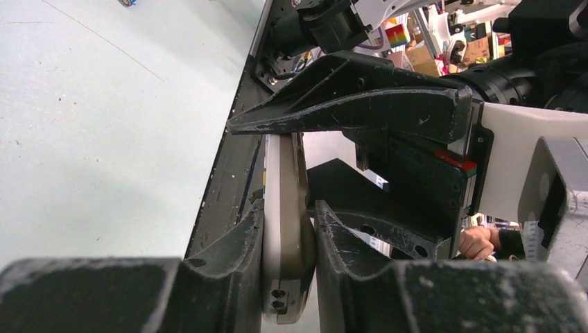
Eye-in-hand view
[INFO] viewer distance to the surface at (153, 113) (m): 0.328
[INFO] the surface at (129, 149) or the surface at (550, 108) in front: surface at (550, 108)
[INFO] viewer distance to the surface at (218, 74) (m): 0.403
